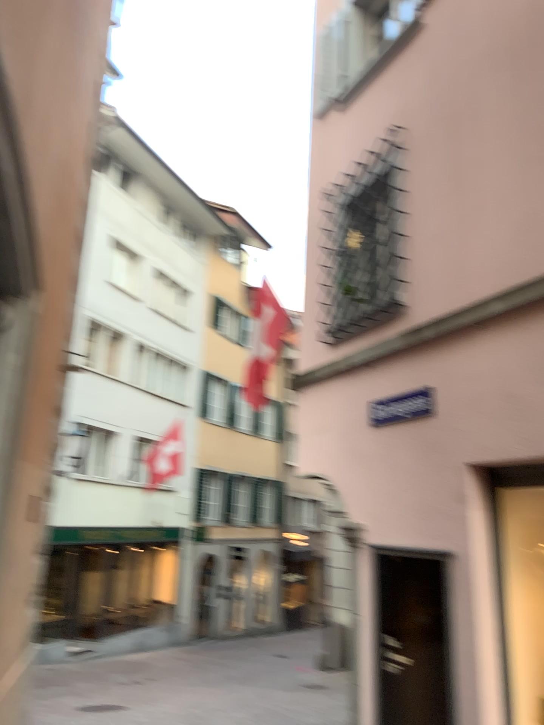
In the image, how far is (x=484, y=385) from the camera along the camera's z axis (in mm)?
3926

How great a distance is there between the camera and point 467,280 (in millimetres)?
4176

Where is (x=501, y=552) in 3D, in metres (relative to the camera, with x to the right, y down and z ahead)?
(1.50, 1.26, 3.97)

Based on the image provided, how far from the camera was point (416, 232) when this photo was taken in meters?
4.77

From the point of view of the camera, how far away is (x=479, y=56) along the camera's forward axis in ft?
14.5

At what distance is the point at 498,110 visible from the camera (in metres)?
4.15

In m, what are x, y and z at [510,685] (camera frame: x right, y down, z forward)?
(1.49, 2.04, 3.81)

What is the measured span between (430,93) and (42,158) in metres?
3.52

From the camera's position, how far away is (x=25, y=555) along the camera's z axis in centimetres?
327

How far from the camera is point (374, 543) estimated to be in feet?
15.4

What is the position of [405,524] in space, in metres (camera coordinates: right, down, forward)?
(0.97, 1.20, 4.45)

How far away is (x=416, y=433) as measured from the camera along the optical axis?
4473mm

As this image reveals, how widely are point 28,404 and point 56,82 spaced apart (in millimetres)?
1493

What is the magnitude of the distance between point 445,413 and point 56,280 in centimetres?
268

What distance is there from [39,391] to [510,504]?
117 inches

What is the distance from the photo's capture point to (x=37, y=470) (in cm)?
330

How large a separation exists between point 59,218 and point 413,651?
11.7 ft

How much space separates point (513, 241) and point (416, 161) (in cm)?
143
